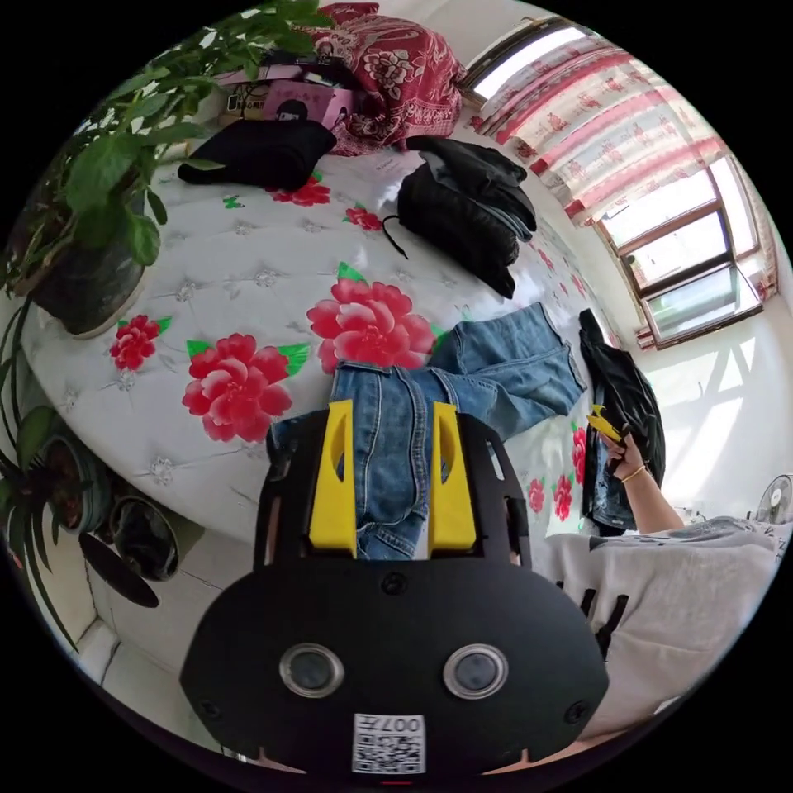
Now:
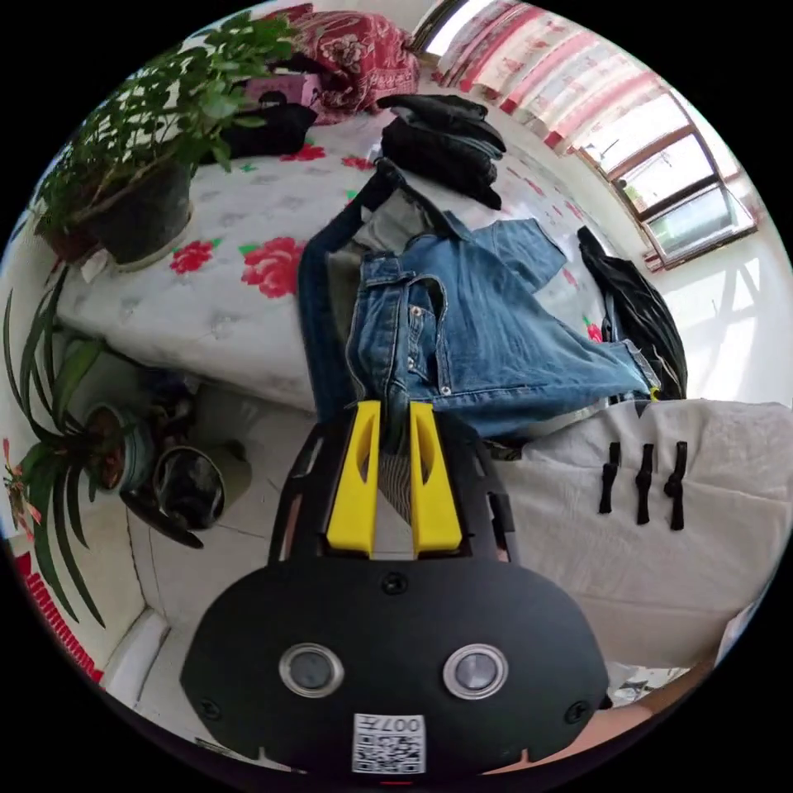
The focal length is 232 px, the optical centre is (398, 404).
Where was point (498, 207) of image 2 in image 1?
[510, 295]
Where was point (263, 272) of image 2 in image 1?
[211, 388]
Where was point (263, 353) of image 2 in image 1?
[210, 510]
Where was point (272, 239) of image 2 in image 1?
[228, 335]
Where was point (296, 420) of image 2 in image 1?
hidden
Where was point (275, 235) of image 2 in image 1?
[233, 330]
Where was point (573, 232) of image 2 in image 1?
[575, 314]
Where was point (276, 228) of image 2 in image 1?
[237, 316]
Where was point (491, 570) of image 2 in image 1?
on the gripper
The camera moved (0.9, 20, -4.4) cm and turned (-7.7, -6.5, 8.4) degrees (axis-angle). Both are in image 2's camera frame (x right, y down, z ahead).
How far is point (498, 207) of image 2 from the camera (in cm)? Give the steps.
Same point in image 1: (510, 295)
Lens distortion: too large to triangulate
Depth by eye: about 57.8 cm
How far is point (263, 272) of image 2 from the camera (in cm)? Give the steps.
Same point in image 1: (211, 388)
Lens distortion: too large to triangulate
Depth by eye: about 30.4 cm
